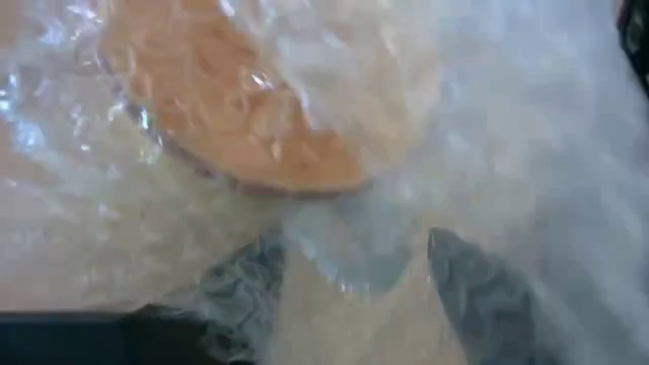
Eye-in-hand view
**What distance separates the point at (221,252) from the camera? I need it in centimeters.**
16.2 centimeters

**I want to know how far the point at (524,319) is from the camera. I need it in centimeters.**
6.2 centimeters

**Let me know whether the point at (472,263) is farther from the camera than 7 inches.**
No

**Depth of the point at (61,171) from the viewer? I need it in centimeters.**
14.6 centimeters

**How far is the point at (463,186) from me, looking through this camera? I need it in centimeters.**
22.7 centimeters

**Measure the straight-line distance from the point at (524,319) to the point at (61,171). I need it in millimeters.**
181 millimeters

